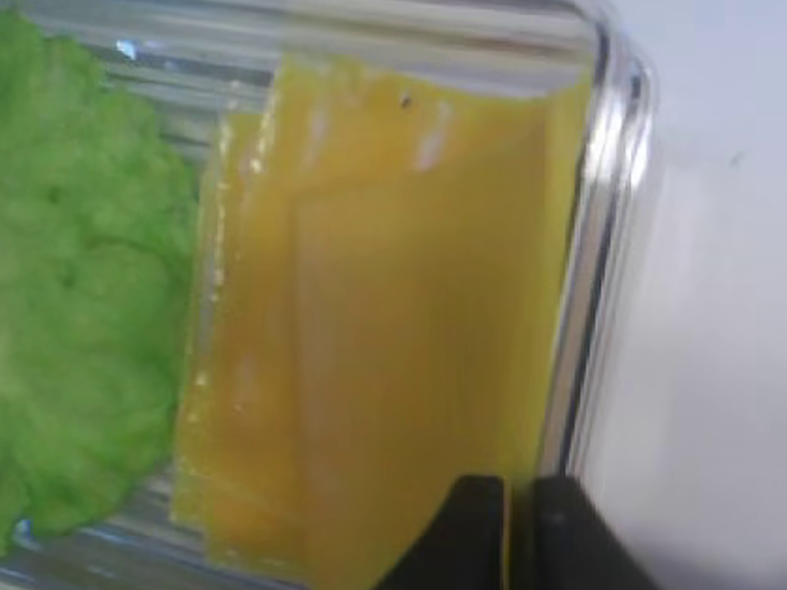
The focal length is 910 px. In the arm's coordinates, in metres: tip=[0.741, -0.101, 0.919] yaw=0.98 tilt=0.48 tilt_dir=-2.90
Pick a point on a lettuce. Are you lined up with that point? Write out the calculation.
Lettuce: pixel (53, 196)
Where the gripper would land: (644, 455)
Offset right in the image ≈ -0.120 m
Offset up in the image ≈ 0.053 m
Image right, in the arm's axes = (cos(yaw), sin(yaw)) = (cos(0.98), sin(0.98)) = (0.557, 0.830)
Image up, in the arm's axes = (-sin(yaw), cos(yaw)) = (-0.830, 0.557)
Move = offset right · image right + offset up · image up = -0.120 · (0.557, 0.830) + 0.053 · (-0.830, 0.557) = (-0.111, -0.070) m
Goal = tip + move = (0.741, -0.101) + (-0.111, -0.070) = (0.630, -0.171) m
Length of the move = √((-0.111)² + (-0.070)²) = 0.131 m
Lined up (within 0.02 m)? 0.131 ≥ 0.02, so no
